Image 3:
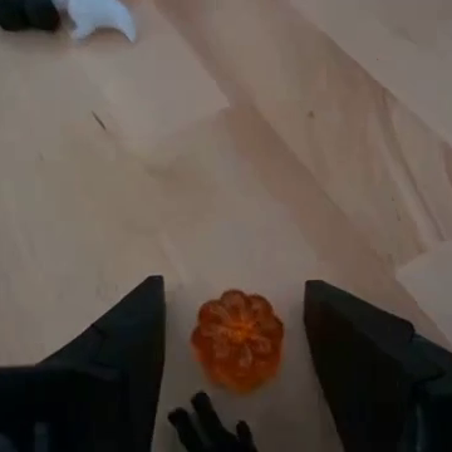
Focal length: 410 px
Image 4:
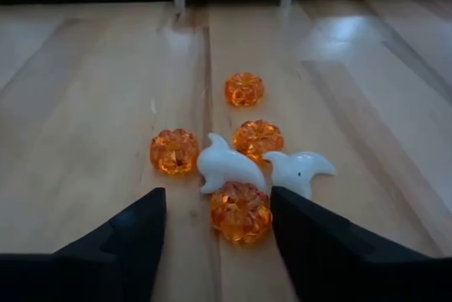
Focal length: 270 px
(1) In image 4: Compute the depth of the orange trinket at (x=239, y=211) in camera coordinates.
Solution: around 0.100 metres
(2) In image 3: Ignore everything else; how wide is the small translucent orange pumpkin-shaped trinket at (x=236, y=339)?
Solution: around 0.023 metres
